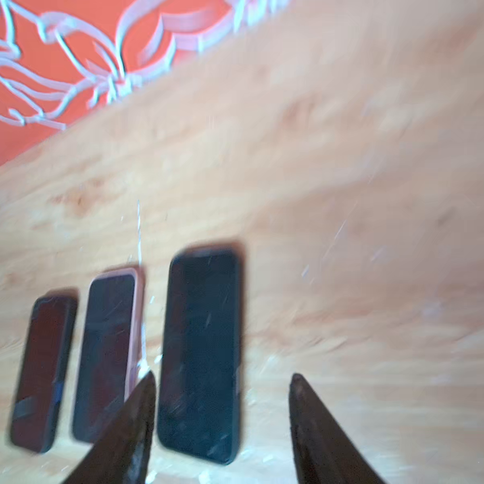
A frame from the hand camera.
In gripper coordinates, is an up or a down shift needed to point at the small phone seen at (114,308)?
down
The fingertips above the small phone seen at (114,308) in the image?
no
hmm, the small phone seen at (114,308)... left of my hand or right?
left
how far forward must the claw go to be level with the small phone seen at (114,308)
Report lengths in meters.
0.158
